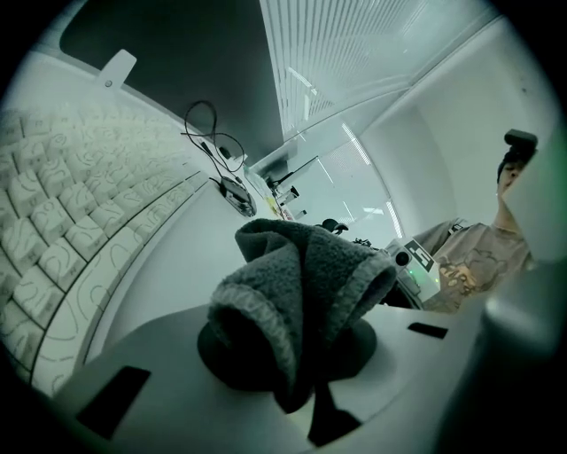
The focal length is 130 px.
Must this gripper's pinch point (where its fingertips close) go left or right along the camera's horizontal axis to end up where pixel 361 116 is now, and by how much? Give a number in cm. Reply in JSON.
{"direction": "right", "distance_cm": 73.3}

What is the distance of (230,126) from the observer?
336 millimetres

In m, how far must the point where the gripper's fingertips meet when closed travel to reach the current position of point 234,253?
0.125

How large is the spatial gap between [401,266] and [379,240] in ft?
7.980

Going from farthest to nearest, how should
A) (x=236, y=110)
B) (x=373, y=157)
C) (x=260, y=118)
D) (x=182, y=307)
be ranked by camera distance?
(x=373, y=157) → (x=260, y=118) → (x=236, y=110) → (x=182, y=307)

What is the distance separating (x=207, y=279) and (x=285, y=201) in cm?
97.6

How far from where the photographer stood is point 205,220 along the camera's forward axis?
178 mm

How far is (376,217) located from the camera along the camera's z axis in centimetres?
196.1

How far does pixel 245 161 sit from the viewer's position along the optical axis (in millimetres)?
636

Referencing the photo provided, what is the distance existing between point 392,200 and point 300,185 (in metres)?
1.589

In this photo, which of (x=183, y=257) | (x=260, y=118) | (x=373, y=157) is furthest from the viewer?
(x=373, y=157)

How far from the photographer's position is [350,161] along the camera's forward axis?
1.868 metres

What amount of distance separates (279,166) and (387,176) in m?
1.775

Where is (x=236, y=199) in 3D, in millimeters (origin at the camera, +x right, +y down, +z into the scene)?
(-101, -57, 276)

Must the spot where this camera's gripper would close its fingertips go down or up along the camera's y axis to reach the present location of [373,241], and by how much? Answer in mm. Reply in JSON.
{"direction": "down", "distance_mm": 227}

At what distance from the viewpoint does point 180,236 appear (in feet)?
0.400

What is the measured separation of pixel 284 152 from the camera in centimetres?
90.1

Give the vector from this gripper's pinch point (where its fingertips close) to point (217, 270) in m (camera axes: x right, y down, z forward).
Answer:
(-0.087, 0.002, 0.039)

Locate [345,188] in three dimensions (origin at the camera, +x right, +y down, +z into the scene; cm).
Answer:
(97.7, -58.1, 195.5)

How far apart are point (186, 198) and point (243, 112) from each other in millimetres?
336

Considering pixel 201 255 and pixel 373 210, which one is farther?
pixel 373 210

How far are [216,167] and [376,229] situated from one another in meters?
2.444

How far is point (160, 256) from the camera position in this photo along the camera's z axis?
0.090m

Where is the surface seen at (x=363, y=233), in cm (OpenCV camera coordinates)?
(134.9, 14.0, 203.7)

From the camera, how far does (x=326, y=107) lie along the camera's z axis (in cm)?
57.1

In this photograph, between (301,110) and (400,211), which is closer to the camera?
(301,110)

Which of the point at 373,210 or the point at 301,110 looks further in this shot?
the point at 373,210
